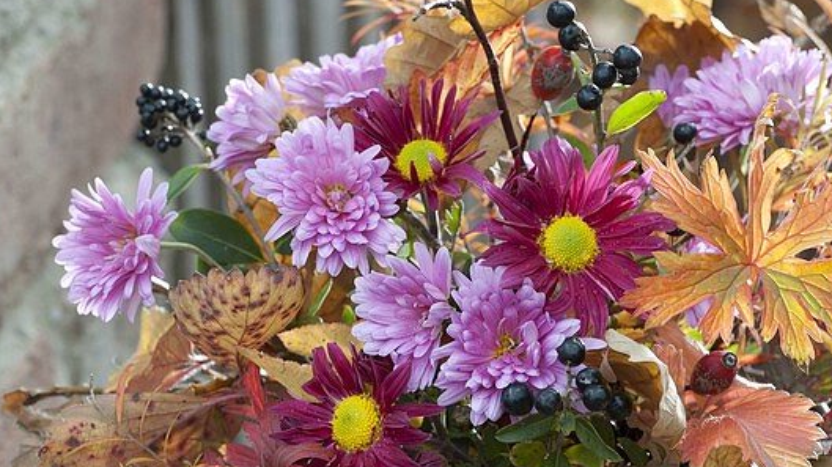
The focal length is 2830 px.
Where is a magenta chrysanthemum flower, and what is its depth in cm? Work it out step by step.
Pixel: (574, 228)
Opposite edges: (537, 151), (606, 332)
Apparent size = sqrt((606 - 537)**2 + (332 - 151)**2) = 194 px
Real size ~ 5.3 cm
Distance from the camera = focal length * real size / apparent size = 2830 * 5.3 / 194 = 77.3 cm
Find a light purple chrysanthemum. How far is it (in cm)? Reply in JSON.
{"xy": [746, 90], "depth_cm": 82.0}
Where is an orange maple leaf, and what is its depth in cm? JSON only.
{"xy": [766, 257], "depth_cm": 77.6}
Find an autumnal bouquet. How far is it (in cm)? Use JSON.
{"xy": [511, 312], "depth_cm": 77.4}
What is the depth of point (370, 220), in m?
0.785
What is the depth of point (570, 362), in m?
0.767
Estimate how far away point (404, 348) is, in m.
0.779
